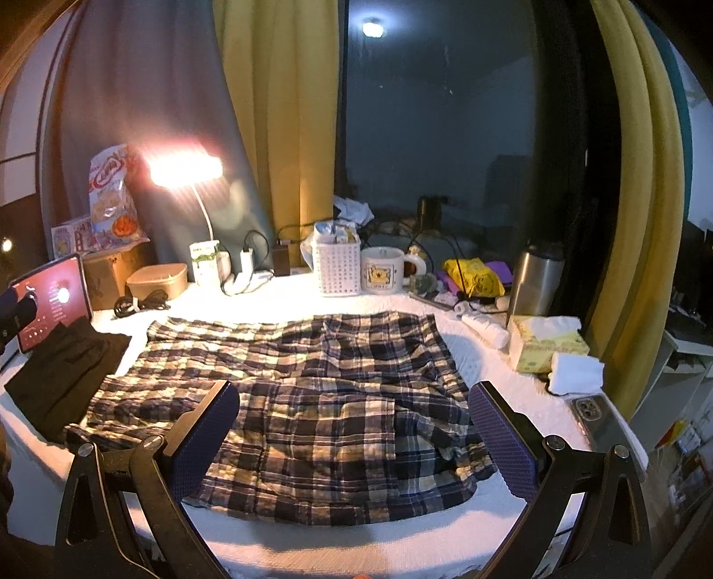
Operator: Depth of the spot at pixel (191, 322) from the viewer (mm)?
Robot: 445
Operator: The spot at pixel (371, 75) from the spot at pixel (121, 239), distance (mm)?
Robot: 742
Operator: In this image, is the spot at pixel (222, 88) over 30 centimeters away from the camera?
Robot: yes
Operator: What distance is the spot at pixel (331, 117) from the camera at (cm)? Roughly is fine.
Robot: 45
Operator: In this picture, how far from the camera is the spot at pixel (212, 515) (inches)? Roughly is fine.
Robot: 7
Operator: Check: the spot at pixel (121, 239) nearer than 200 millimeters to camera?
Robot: no
